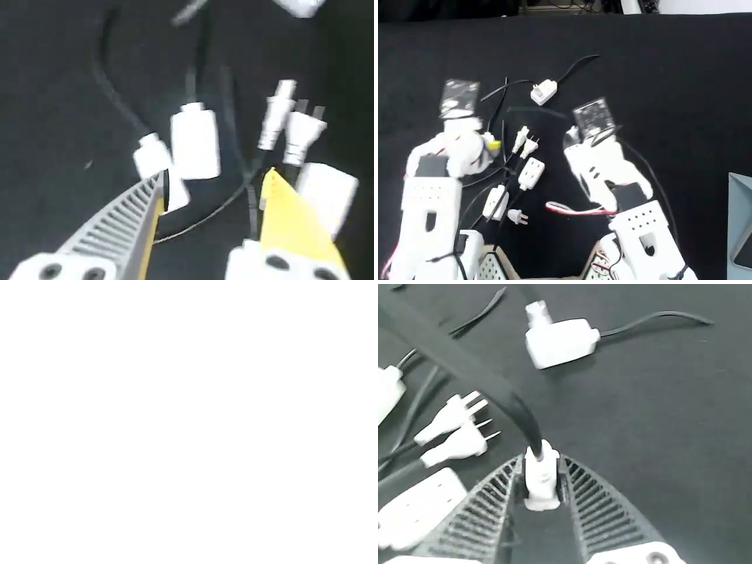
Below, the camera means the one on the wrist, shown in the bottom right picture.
Query: Estimate, in the real 3D scene, the distance from the spot at pixel [735, 362] to the spot at pixel [677, 480]. Roughly is fine.
Result: Best guess: 13 cm.
Query: Estimate, in the real 3D scene, the distance from the corded plug at [539, 486] to the spot at pixel [649, 472]. Roughly is fine.
Result: Best guess: 12 cm.
Query: Estimate, in the real 3D scene, the distance from the spot at pixel [457, 333] to the spot at pixel [493, 499]. Roughly is fine.
Result: Best guess: 20 cm.
Query: Estimate, in the real 3D scene, the distance from the spot at pixel [707, 482] to the spot at pixel [514, 480]. Roughly is fine.
Result: Best guess: 17 cm.
